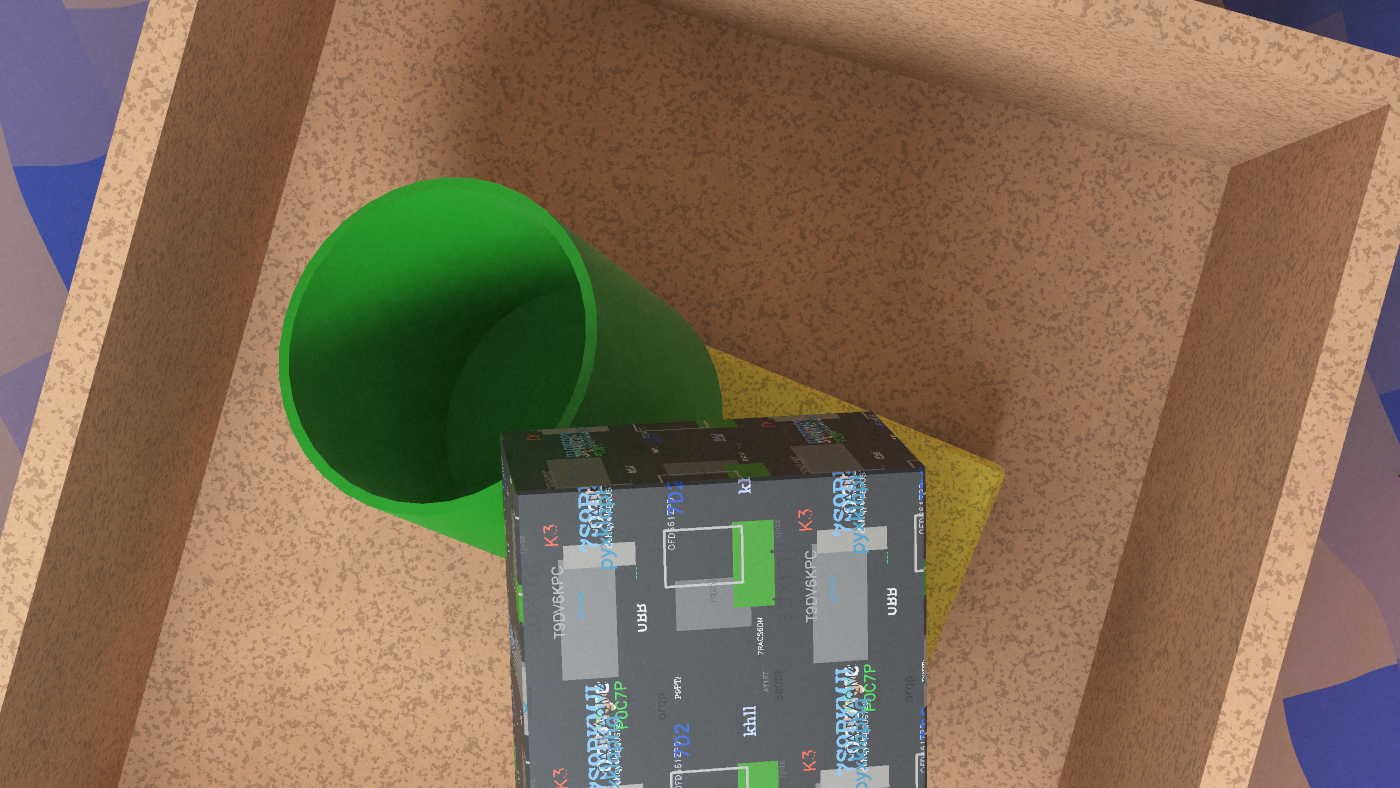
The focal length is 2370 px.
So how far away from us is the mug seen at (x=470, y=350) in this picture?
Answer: 71.0 centimetres
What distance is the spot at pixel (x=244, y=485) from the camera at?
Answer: 72.7 centimetres
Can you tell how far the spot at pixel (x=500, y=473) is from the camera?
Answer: 70.0 centimetres
